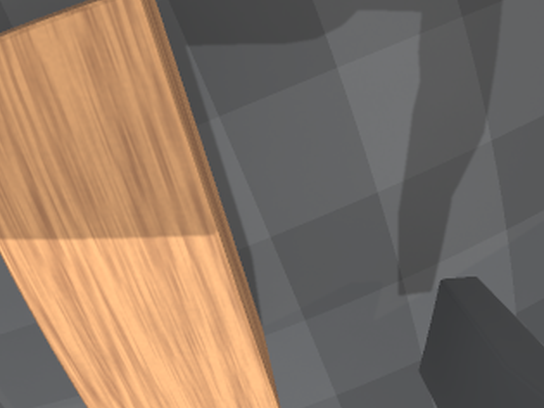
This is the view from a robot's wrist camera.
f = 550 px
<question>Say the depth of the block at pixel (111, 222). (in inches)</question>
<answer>2.8 inches.</answer>
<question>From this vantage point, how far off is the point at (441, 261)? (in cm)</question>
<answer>12.2 centimeters.</answer>
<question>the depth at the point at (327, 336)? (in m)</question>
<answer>0.126 meters.</answer>
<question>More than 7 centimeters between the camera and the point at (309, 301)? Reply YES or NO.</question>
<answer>YES.</answer>
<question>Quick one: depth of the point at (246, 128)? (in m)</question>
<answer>0.101 meters.</answer>
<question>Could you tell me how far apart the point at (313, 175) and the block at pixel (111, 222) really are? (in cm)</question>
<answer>4.7 centimeters.</answer>
